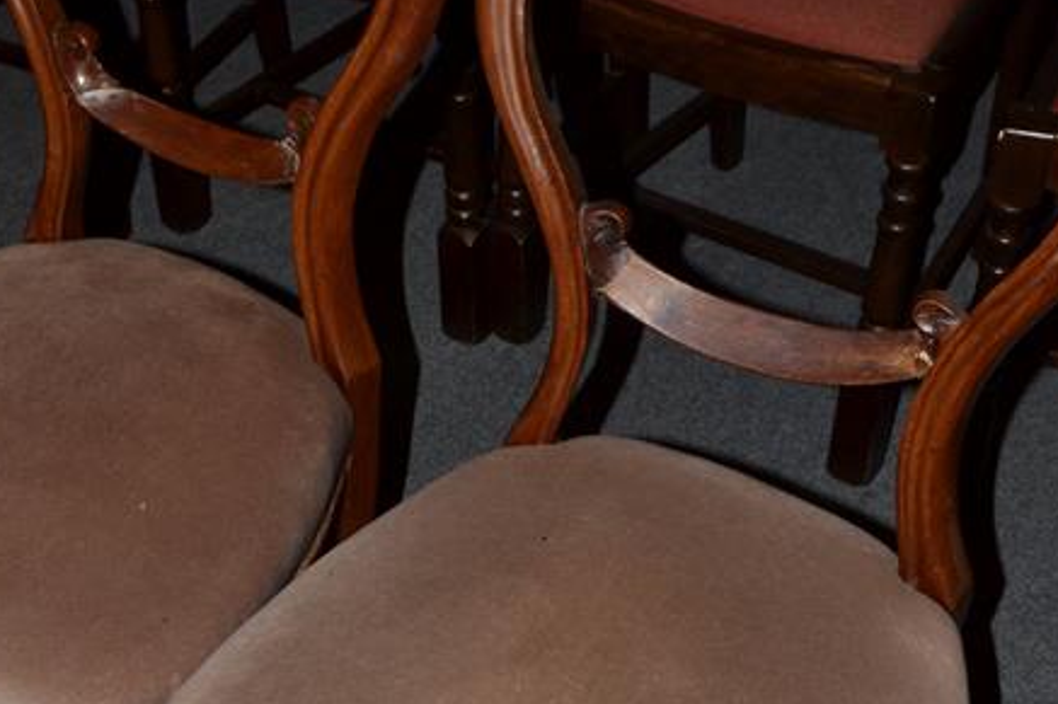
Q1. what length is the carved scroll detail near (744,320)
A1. Maybe 0.22 m.

